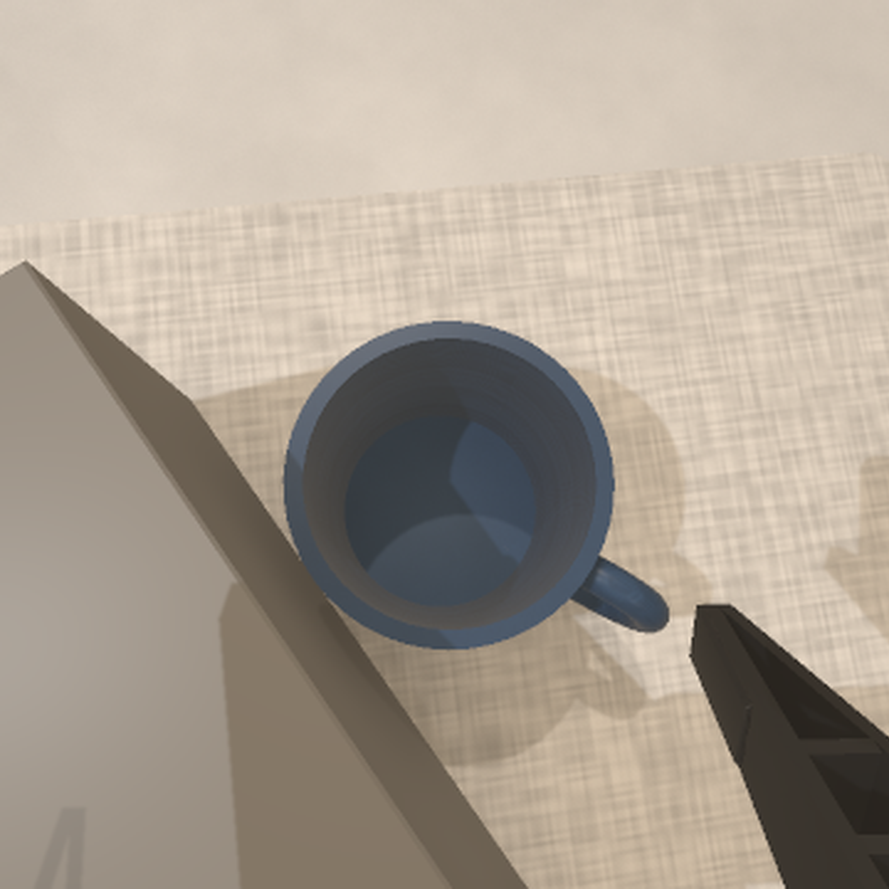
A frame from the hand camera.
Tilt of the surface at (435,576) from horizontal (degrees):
0 deg
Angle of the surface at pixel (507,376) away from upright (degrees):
1 deg
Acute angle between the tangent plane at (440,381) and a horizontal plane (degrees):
87 deg
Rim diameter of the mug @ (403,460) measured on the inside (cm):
7 cm
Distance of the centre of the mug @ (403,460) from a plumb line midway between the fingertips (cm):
4 cm
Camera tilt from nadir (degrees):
11 deg
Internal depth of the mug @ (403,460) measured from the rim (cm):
7 cm
